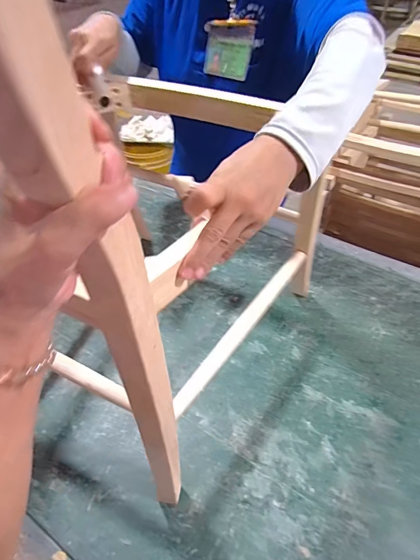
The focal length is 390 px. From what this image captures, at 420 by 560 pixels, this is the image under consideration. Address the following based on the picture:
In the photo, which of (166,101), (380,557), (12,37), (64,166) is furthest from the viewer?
(166,101)

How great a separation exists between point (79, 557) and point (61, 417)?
8.53 inches

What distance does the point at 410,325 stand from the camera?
79.2cm

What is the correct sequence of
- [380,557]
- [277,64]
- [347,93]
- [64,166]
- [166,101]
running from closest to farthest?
[64,166] → [347,93] → [380,557] → [277,64] → [166,101]

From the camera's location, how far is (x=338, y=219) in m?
1.386

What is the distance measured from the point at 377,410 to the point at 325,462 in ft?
0.456

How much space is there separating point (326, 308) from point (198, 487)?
1.474ft

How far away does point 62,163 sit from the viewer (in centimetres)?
18.4

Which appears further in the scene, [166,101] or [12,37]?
[166,101]

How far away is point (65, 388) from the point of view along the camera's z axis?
71.8 cm

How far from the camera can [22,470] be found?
28.8 centimetres

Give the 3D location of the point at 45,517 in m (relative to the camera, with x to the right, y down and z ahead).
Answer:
(-0.242, 0.350, 0.574)

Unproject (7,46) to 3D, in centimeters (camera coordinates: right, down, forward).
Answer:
(-7.2, -8.3, 13.9)

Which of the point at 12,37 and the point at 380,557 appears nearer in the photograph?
the point at 12,37

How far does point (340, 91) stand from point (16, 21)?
36.4 centimetres

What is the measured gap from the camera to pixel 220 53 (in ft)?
2.376

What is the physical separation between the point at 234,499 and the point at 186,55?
79.7 cm

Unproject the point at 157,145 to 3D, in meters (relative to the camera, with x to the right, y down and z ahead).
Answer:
(-0.294, -0.761, 2.203)

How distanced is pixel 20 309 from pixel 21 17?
0.485 feet

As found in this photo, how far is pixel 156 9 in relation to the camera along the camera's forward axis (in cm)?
77.7

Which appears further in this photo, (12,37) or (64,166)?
(64,166)

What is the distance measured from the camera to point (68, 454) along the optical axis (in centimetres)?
64.3

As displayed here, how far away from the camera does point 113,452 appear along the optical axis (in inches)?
25.25
